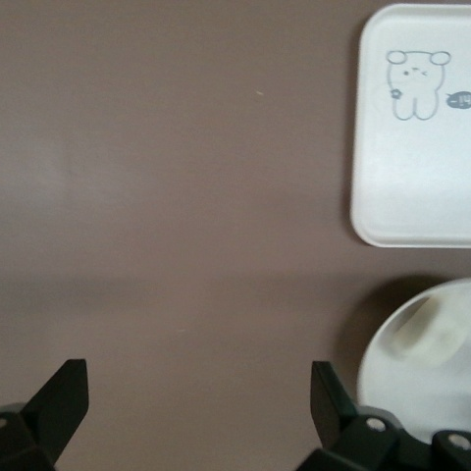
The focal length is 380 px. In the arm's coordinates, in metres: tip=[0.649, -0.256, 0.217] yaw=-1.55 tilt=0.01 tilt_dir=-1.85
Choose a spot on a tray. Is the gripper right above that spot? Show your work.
Tray: at (443, 159)
Going straight down, the gripper lands at: (209, 283)
Error right in the picture ≈ 0.221 m
Error up in the picture ≈ 0.114 m
Picture right, in the arm's axes = (cos(yaw), sin(yaw)) = (cos(-1.55), sin(-1.55)) = (0.021, -1.000)
Picture up, in the arm's axes = (-sin(yaw), cos(yaw)) = (1.000, 0.021)
Move = error right × picture right + error up × picture up = 0.221 × (0.021, -1.000) + 0.114 × (1.000, 0.021) = (0.119, -0.219) m
Target = tip + move = (0.649, -0.256) + (0.119, -0.219) = (0.768, -0.475) m
Distance to move = √(0.119² + (-0.219)²) = 0.249 m
Lined up (within 0.02 m)? 0.249 ≥ 0.02, so no
